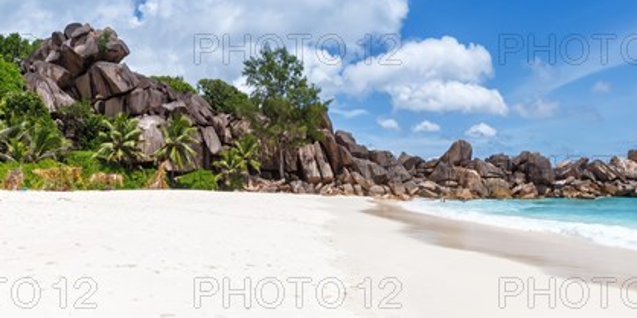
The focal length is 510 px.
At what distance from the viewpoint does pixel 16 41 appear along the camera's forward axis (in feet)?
227

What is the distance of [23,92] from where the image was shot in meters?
52.0

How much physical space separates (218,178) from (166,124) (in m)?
7.88

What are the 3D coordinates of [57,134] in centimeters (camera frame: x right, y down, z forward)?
(-2183, -207, 4375)

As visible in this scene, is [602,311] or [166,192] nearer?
[602,311]

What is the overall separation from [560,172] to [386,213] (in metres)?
52.0

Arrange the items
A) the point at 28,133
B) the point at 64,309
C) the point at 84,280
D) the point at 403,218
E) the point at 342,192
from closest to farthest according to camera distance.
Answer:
the point at 64,309
the point at 84,280
the point at 403,218
the point at 28,133
the point at 342,192

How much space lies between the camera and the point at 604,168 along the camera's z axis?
6977cm

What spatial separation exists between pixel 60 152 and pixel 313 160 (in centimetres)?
2763

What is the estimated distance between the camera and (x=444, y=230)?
18.8 metres

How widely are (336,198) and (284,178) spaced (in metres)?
14.8

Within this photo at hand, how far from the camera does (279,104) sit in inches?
2335

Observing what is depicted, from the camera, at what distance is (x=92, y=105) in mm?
59802

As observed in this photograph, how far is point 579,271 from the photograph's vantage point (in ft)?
32.9

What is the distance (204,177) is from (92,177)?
46.9ft

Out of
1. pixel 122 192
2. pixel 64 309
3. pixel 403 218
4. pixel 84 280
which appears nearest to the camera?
pixel 64 309

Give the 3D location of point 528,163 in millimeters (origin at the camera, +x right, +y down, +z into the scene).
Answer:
(29419, 654, 70317)

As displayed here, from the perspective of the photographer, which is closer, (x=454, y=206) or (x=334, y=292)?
(x=334, y=292)

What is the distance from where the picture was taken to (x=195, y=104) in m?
60.7

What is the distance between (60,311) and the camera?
5417 mm

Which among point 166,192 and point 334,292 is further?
point 166,192

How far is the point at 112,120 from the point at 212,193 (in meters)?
25.2

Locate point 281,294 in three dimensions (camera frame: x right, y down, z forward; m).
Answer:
(-0.47, 1.73, 6.61)
